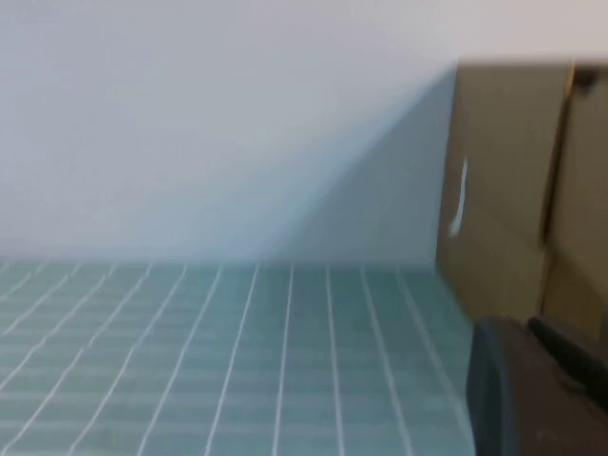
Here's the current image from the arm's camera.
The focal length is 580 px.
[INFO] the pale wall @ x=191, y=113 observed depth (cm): 67.4
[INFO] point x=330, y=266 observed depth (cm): 75.7
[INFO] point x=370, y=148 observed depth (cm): 68.8
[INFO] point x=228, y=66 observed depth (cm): 65.5
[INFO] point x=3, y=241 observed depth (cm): 72.8
